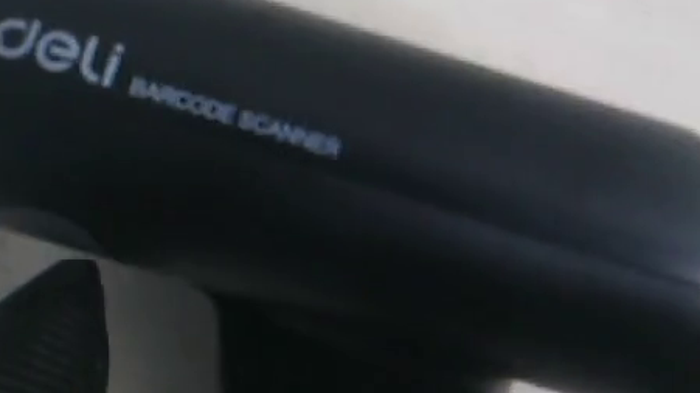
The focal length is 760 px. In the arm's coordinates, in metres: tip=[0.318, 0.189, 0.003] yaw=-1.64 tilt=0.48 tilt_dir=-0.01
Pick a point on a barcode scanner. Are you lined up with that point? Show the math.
Barcode scanner: pixel (418, 229)
Spot straight below the gripper: (356, 308)
Offset right in the picture ≈ 0.007 m
Offset up in the picture ≈ 0.014 m
Picture right, in the arm's axes = (cos(yaw), sin(yaw)) = (cos(-1.64), sin(-1.64)) = (-0.069, -0.998)
Picture up, in the arm's axes = (-sin(yaw), cos(yaw)) = (0.998, -0.069)
Move = offset right × picture right + offset up × picture up = 0.007 × (-0.069, -0.998) + 0.014 × (0.998, -0.069) = (0.013, -0.008) m
New position = tip + move = (0.318, 0.189) + (0.013, -0.008) = (0.331, 0.181) m
Distance to move = √(0.013² + (-0.008)²) = 0.015 m
Lined up (within 0.02 m)? 0.015 < 0.02, so yes
